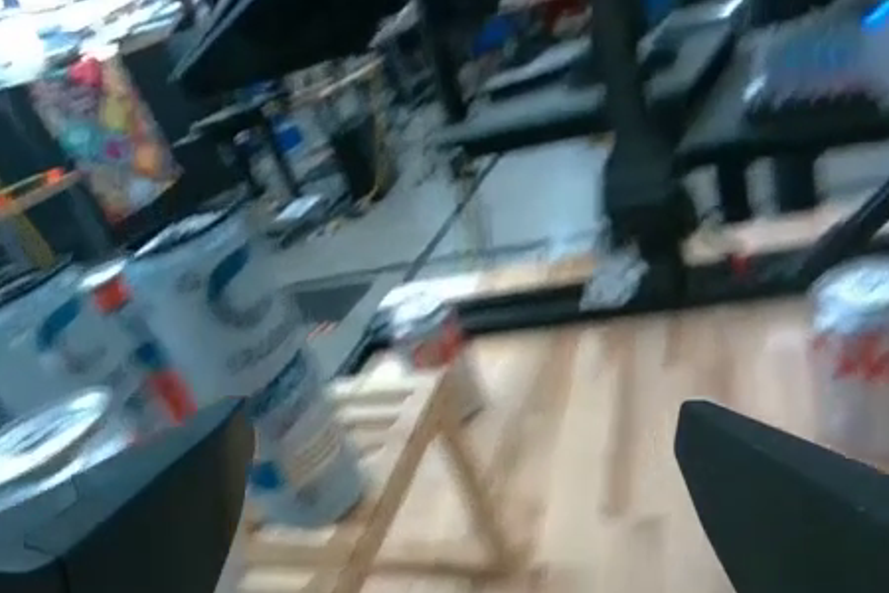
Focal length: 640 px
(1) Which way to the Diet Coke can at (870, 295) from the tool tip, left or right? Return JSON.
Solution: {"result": "right"}
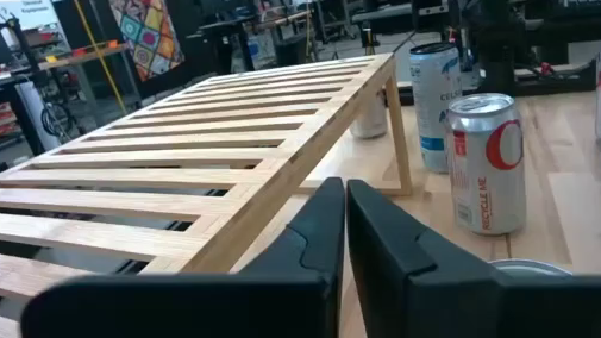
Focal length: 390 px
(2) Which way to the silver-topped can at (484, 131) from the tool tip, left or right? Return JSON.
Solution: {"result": "right"}
